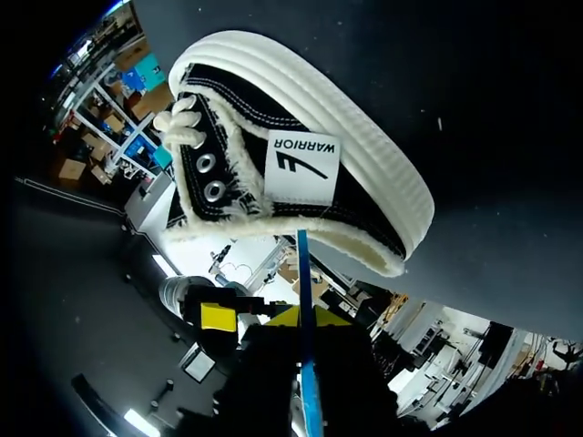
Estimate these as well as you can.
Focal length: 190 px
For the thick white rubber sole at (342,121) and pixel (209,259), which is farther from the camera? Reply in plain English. In terms of distance to the camera, between the thick white rubber sole at (342,121) and pixel (209,259) the larger belongs to pixel (209,259).
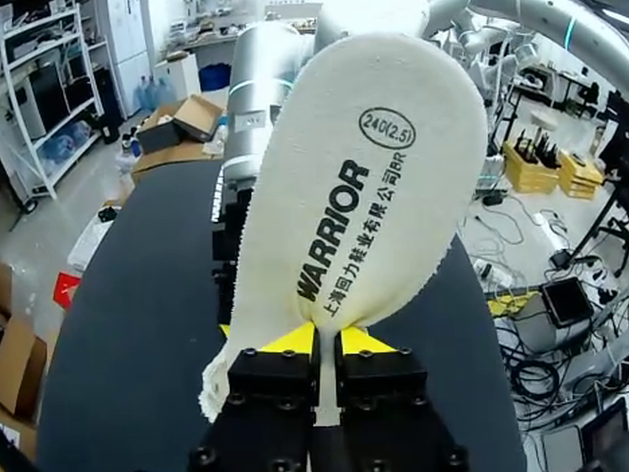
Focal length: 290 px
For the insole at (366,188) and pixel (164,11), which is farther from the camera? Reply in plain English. In terms of distance to the camera, between the insole at (366,188) and pixel (164,11) the larger belongs to pixel (164,11).
